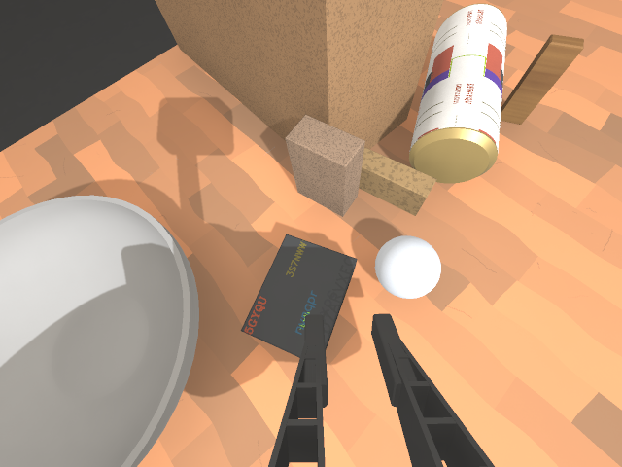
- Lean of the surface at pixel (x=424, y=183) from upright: 90 deg
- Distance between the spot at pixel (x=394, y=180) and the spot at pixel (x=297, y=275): 8.8 cm
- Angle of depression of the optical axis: 66 deg
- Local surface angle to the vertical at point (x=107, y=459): 52 deg
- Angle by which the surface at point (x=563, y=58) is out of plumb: 0 deg
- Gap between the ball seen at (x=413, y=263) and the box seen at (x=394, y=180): 2.7 cm
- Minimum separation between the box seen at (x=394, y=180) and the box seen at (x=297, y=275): 5.7 cm
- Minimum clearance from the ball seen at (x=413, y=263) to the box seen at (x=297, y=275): 1.1 cm
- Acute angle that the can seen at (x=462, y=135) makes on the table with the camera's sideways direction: 72 deg
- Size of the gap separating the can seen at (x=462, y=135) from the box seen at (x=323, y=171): 4.0 cm
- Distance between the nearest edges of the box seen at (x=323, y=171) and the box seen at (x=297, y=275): 3.4 cm
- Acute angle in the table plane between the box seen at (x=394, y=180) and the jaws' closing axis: 34 deg
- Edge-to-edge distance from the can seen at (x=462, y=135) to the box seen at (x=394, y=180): 1.0 cm
